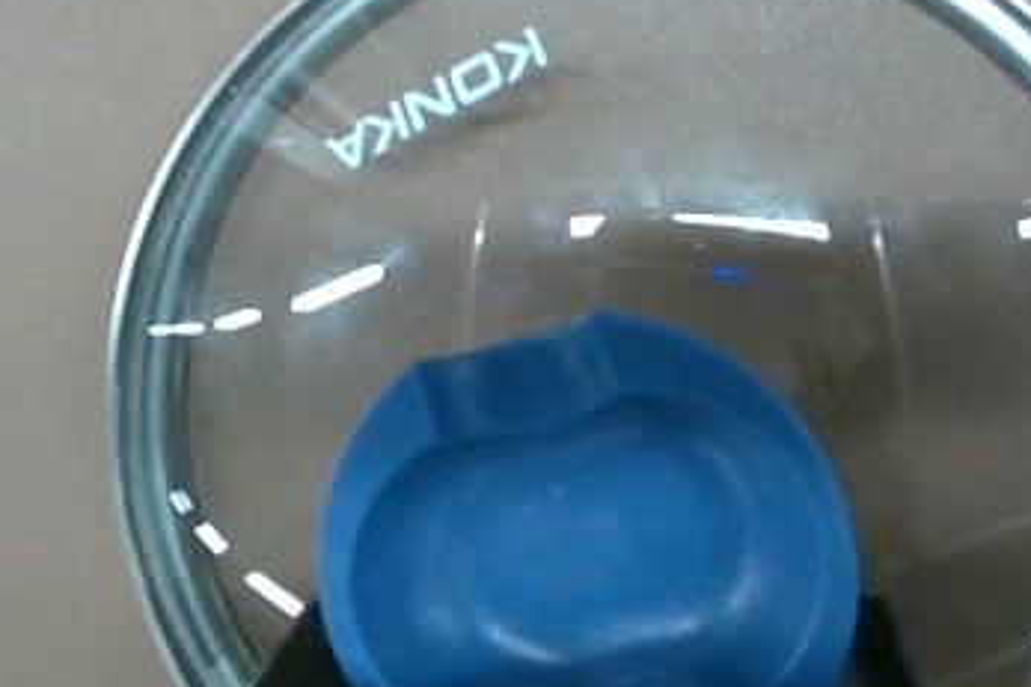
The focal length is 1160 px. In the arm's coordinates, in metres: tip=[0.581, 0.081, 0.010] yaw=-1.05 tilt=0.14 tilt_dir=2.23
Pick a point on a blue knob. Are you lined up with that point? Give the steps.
Blue knob: at (589, 551)
Going straight down, the gripper lands at: (602, 645)
Offset right in the image ≈ 0.006 m
Offset up in the image ≈ 0.027 m
Image right, in the arm's axes = (cos(yaw), sin(yaw)) = (cos(-1.05), sin(-1.05)) = (0.498, -0.867)
Image up, in the arm's axes = (-sin(yaw), cos(yaw)) = (0.867, 0.498)
Move = offset right · image right + offset up · image up = 0.006 · (0.498, -0.867) + 0.027 · (0.867, 0.498) = (0.026, 0.008) m
New position = tip + move = (0.581, 0.081) + (0.026, 0.008) = (0.607, 0.089) m
Length of the move = √(0.026² + 0.008²) = 0.027 m
Lined up (within 0.02 m)? 0.027 ≥ 0.02, so no
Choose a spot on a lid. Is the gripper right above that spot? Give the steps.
Lid: at (729, 108)
Going straight down, the gripper lands at: (602, 645)
Offset right in the image ≈ 0.018 m
Offset up in the image ≈ 0.076 m
Image right, in the arm's axes = (cos(yaw), sin(yaw)) = (cos(-1.05), sin(-1.05)) = (0.498, -0.867)
Image up, in the arm's axes = (-sin(yaw), cos(yaw)) = (0.867, 0.498)
Move = offset right · image right + offset up · image up = 0.018 · (0.498, -0.867) + 0.076 · (0.867, 0.498) = (0.075, 0.022) m
New position = tip + move = (0.581, 0.081) + (0.075, 0.022) = (0.656, 0.103) m
Length of the move = √(0.075² + 0.022²) = 0.078 m
Lined up (within 0.02 m)? 0.078 ≥ 0.02, so no
